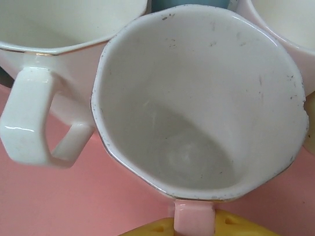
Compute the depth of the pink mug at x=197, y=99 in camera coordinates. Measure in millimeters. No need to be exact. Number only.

130

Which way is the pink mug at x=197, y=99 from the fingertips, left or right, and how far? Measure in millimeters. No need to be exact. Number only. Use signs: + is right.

5

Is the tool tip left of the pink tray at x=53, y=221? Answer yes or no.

no

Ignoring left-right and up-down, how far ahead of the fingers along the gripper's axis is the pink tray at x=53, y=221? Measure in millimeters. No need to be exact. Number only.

51

